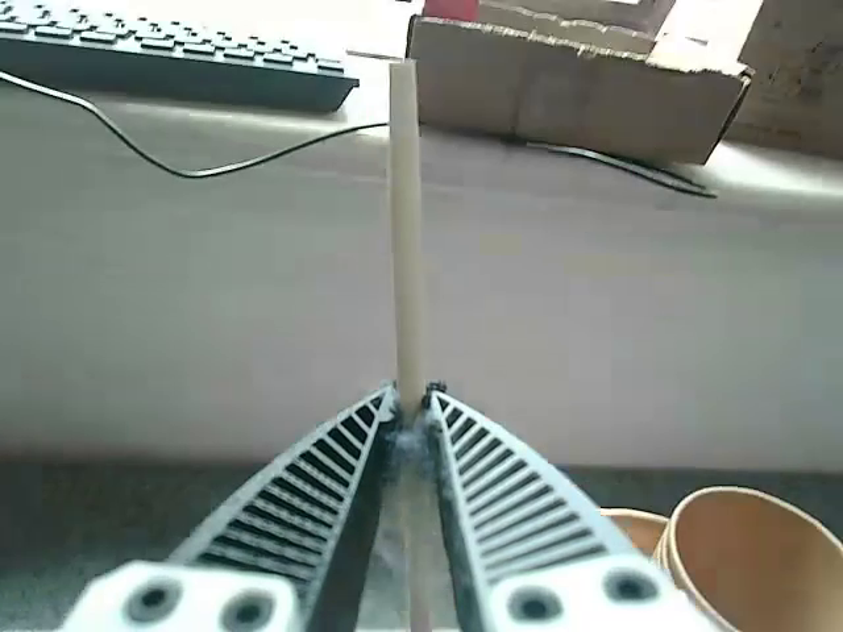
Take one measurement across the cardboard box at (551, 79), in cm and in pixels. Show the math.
Real span ≈ 17.8 cm
Endpoints: (409, 56), (735, 109)
Span in the image = √((735 - 409)² + (109 - 56)²) = 330 px
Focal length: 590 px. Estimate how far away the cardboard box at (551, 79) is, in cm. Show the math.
Depth = focal length · real span / span in the image = 590 · 17.8 / 330 = 31.8 cm
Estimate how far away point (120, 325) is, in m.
0.397
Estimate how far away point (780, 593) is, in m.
0.252
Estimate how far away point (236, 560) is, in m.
0.085
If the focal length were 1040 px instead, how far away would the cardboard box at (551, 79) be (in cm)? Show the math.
Depth = focal length · real span / span in the image = 1040 · 17.8 / 330 = 56.1 cm
